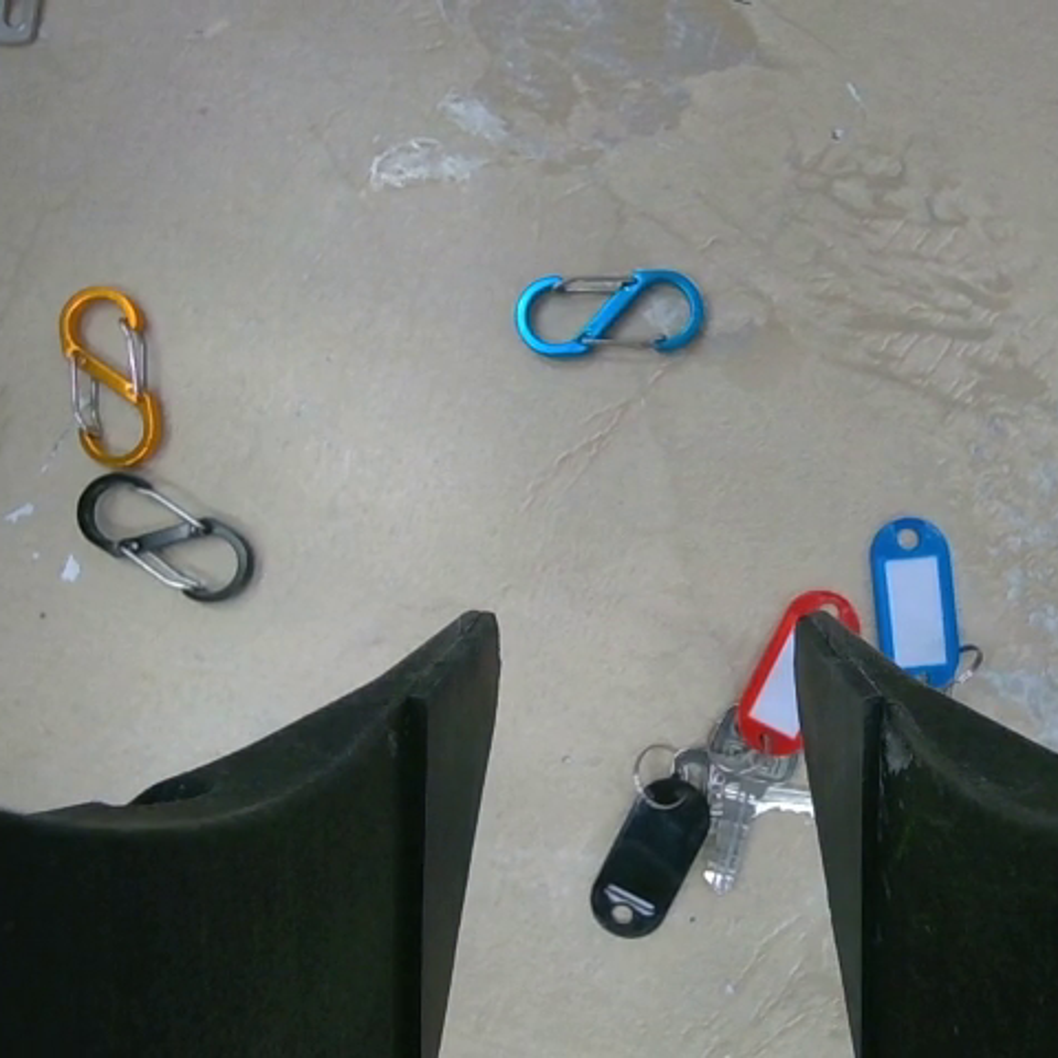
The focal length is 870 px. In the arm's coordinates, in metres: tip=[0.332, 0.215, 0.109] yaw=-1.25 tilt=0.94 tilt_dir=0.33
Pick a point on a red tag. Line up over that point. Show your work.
Red tag: pixel (765, 715)
Spot straight below the gripper: (655, 612)
Gap right in the image ≈ 0.031 m
Gap up in the image ≈ -0.028 m
Image right, in the arm's axes = (cos(yaw), sin(yaw)) = (cos(-1.25), sin(-1.25)) = (0.315, -0.949)
Image up, in the arm's axes = (-sin(yaw), cos(yaw)) = (0.949, 0.315)
Move = gap right × image right + gap up × image up = 0.031 × (0.315, -0.949) + (-0.028) × (0.949, 0.315) = (-0.017, -0.038) m
New position = tip + move = (0.332, 0.215) + (-0.017, -0.038) = (0.315, 0.177) m
Length of the move = √((-0.017)² + (-0.038)²) = 0.042 m
Lined up before moving (within 0.02 m)? 0.042 ≥ 0.02, so no
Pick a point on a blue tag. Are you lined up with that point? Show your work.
Blue tag: pixel (913, 585)
Spot straight below the gripper: (655, 612)
Gap right in the image ≈ 0.073 m
Gap up in the image ≈ 0.007 m
Image right, in the arm's axes = (cos(yaw), sin(yaw)) = (cos(-1.25), sin(-1.25)) = (0.315, -0.949)
Image up, in the arm's axes = (-sin(yaw), cos(yaw)) = (0.949, 0.315)
Move = gap right × image right + gap up × image up = 0.073 × (0.315, -0.949) + 0.007 × (0.949, 0.315) = (0.030, -0.067) m
New position = tip + move = (0.332, 0.215) + (0.030, -0.067) = (0.362, 0.148) m
Length of the move = √(0.030² + (-0.067)²) = 0.073 m
Lined up (within 0.02 m)? 0.073 ≥ 0.02, so no
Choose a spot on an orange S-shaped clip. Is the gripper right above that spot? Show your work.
Orange S-shaped clip: pixel (131, 386)
Spot straight below the gripper: (655, 612)
Gap right in the image ≈ -0.148 m
Gap up in the image ≈ 0.065 m
Image right, in the arm's axes = (cos(yaw), sin(yaw)) = (cos(-1.25), sin(-1.25)) = (0.315, -0.949)
Image up, in the arm's axes = (-sin(yaw), cos(yaw)) = (0.949, 0.315)
Move = gap right × image right + gap up × image up = -0.148 × (0.315, -0.949) + 0.065 × (0.949, 0.315) = (0.015, 0.161) m
New position = tip + move = (0.332, 0.215) + (0.015, 0.161) = (0.347, 0.376) m
Length of the move = √(0.015² + 0.161²) = 0.162 m
Lined up (within 0.02 m)? 0.162 ≥ 0.02, so no
